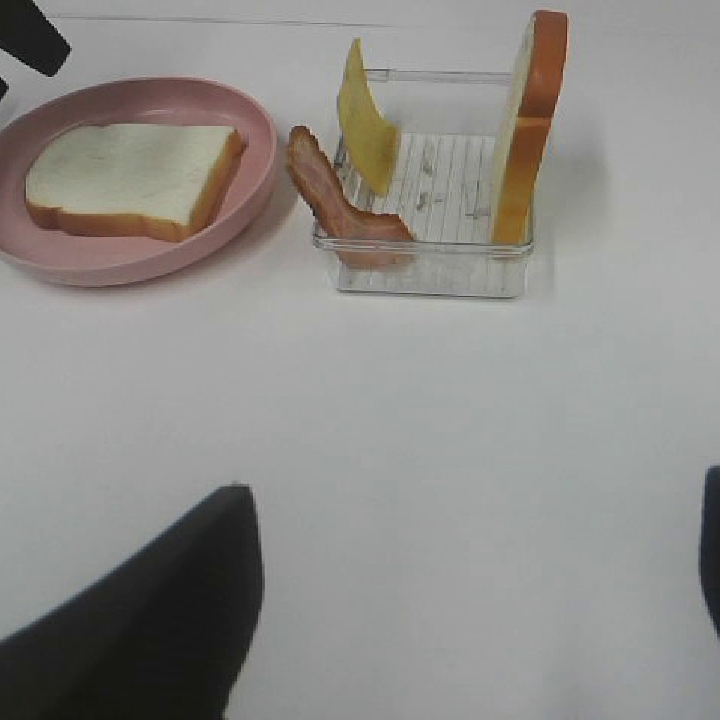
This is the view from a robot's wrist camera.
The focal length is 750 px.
1. Is the bacon still farther away than 600 mm along the line the tool tip is pointing? Yes or no?
No.
2. Compute the up-down displacement of the bacon from the gripper's pointing axis in the gripper's own frame. (in millimetres)
Up by 4 mm.
